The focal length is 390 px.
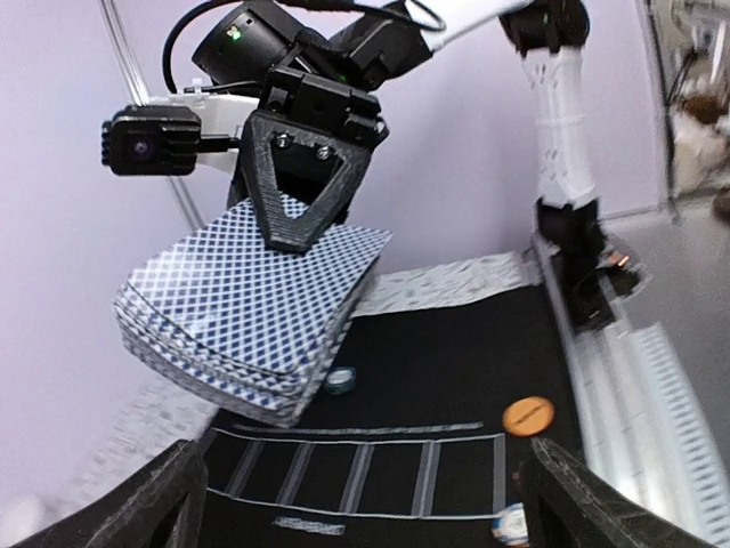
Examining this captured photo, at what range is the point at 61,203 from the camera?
0.561 meters

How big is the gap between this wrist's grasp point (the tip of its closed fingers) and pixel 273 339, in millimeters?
42

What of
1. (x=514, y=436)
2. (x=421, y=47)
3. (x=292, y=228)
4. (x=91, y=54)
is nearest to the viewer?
(x=292, y=228)

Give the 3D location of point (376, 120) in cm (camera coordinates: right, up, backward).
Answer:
(0.8, 8.1, -20.2)

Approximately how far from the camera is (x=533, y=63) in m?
0.380

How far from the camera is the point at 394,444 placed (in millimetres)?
403

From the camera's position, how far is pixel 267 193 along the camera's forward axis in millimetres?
155

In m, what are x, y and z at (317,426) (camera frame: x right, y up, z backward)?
(-0.056, -0.200, -0.465)

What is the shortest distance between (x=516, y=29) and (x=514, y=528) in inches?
20.11

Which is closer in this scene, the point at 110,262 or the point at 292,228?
the point at 292,228

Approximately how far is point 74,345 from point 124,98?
1.800ft

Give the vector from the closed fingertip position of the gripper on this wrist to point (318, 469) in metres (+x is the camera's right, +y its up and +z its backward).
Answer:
(-0.049, -0.177, -0.308)

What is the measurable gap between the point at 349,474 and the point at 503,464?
16.5cm

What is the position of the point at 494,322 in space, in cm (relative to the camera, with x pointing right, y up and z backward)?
(18.8, -7.5, -52.5)

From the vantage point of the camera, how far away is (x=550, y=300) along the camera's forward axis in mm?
515

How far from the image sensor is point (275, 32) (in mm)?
230

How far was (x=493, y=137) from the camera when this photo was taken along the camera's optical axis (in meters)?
0.648

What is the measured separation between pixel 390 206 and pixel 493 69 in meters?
0.332

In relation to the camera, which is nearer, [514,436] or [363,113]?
[363,113]

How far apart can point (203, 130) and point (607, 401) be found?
1.440ft

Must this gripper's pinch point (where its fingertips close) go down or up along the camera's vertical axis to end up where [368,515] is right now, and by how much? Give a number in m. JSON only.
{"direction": "down", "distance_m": 0.190}

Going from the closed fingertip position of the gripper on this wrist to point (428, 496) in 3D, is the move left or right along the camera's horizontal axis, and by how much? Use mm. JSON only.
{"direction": "right", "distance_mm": 65}

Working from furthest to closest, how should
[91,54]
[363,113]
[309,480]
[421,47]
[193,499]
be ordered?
[91,54]
[309,480]
[421,47]
[363,113]
[193,499]

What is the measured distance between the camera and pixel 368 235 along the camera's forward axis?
0.531ft

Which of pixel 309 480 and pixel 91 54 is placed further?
pixel 91 54

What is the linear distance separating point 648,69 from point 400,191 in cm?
53.7

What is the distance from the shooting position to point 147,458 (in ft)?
1.608
